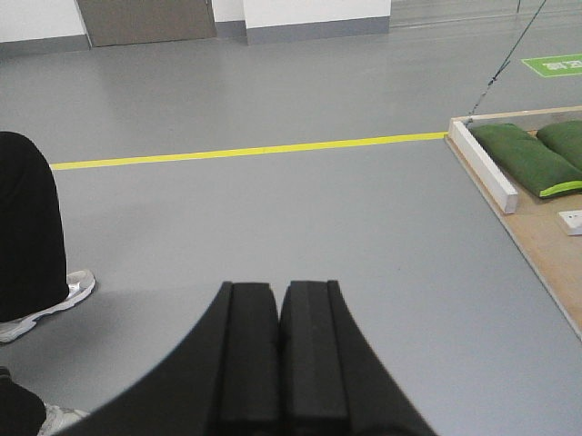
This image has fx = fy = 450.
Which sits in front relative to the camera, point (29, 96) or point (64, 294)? point (64, 294)
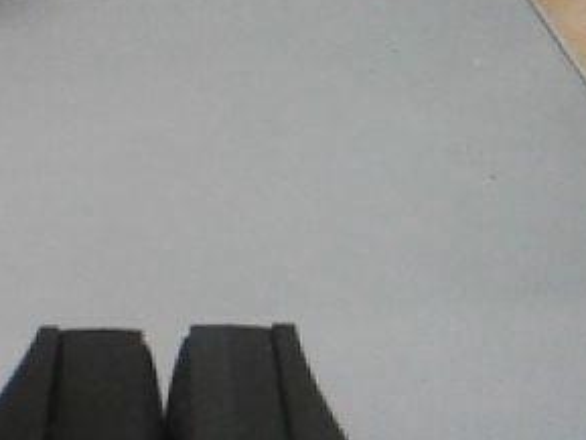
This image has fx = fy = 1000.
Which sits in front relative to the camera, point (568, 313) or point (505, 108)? point (568, 313)
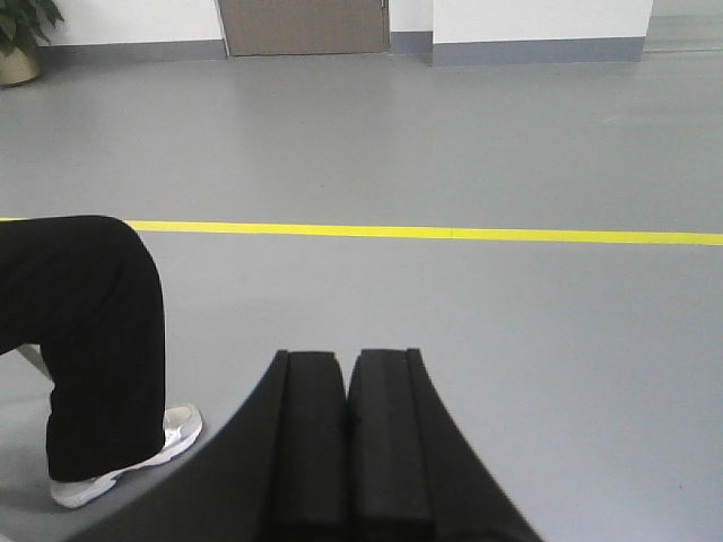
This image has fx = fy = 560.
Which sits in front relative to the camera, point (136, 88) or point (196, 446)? point (196, 446)
